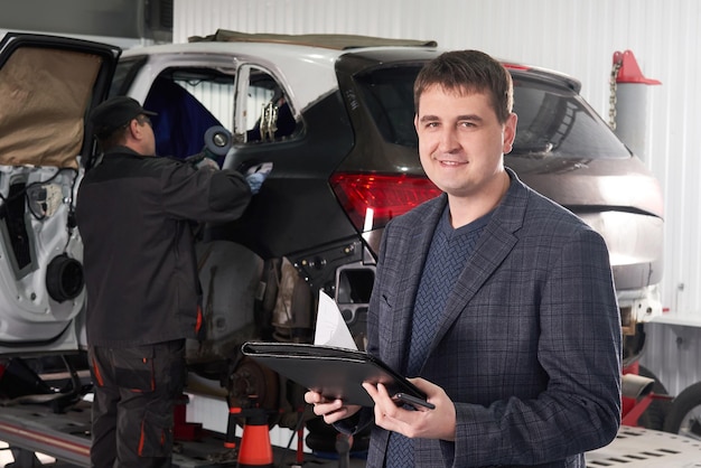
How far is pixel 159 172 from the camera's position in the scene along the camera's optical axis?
4.65 meters

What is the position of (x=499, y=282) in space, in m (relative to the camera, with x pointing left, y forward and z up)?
(-0.27, 1.98, -0.09)

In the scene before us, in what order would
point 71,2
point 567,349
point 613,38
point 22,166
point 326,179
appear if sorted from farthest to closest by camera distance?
1. point 71,2
2. point 613,38
3. point 22,166
4. point 326,179
5. point 567,349

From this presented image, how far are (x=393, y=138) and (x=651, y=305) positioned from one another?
1.41 m

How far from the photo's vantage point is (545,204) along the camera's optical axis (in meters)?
2.06

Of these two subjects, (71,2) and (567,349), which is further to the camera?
(71,2)

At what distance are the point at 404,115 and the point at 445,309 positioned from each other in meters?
2.38

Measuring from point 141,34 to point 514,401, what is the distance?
885 centimetres

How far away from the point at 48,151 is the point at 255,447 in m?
1.68

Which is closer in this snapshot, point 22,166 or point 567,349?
point 567,349

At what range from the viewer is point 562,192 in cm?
435

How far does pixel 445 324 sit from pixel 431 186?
7.00ft

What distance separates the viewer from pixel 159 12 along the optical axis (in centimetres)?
1021

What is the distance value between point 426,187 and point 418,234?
75.0 inches

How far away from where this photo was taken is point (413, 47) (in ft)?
16.1

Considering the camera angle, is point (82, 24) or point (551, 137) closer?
point (551, 137)

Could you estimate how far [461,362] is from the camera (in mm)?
2008

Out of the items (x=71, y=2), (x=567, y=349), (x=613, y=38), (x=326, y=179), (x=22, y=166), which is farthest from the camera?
(x=71, y=2)

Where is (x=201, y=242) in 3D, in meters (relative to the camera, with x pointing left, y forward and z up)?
(0.68, 5.05, -0.04)

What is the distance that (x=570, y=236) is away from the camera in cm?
194

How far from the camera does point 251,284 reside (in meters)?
4.75

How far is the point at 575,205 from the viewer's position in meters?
4.39

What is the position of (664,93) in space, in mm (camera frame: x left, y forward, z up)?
(-1956, 6922, 875)
